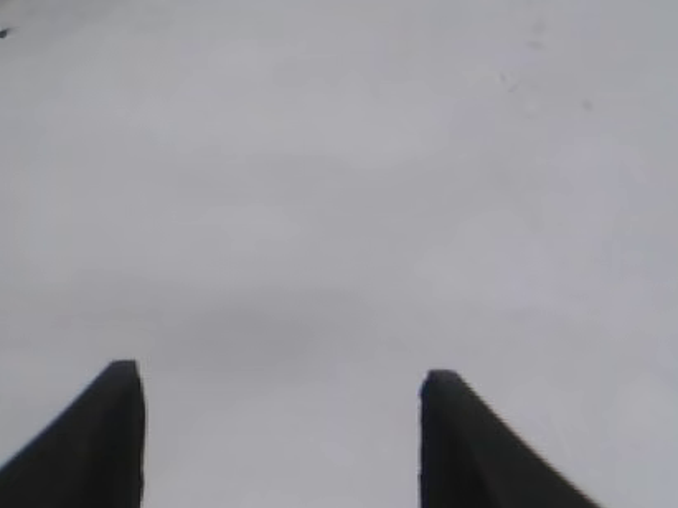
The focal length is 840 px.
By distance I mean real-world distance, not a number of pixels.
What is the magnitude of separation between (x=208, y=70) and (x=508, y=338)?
0.18 m

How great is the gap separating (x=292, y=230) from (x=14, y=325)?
116 millimetres

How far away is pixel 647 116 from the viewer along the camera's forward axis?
1.251 feet

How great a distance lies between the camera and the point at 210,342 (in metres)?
0.33

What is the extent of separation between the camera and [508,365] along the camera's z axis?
12.94 inches

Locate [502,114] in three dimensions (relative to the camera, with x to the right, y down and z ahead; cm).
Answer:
(7.2, -6.2, 37.7)

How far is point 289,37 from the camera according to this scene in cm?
39.1

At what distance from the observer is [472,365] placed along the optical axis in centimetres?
32.9

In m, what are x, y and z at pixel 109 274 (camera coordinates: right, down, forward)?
(-0.092, 0.008, 0.338)

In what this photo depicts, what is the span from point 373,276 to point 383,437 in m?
0.06

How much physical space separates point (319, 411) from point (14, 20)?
9.34 inches

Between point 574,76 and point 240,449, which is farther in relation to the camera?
point 574,76

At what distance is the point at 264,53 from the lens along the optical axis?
38.7cm

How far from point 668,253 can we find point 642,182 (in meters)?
0.03

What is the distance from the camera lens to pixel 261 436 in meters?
0.31

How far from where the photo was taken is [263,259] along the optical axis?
343 millimetres

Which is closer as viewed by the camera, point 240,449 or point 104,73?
point 240,449

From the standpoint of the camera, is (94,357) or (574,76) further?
(574,76)

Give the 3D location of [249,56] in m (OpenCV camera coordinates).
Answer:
(-0.041, -0.091, 0.386)

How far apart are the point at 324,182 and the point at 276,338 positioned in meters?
0.07

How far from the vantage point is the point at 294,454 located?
1.023 feet
